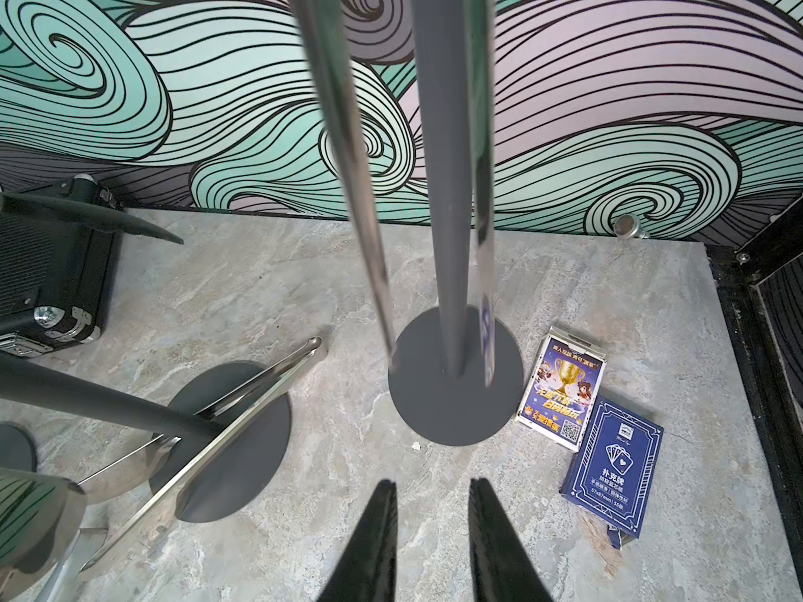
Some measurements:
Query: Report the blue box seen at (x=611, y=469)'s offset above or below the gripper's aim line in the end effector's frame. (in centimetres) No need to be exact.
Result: Down by 17 centimetres
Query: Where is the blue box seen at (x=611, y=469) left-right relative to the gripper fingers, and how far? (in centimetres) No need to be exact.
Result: Right by 16 centimetres
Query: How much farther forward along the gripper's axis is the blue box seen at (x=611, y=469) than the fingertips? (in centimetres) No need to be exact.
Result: 15 centimetres
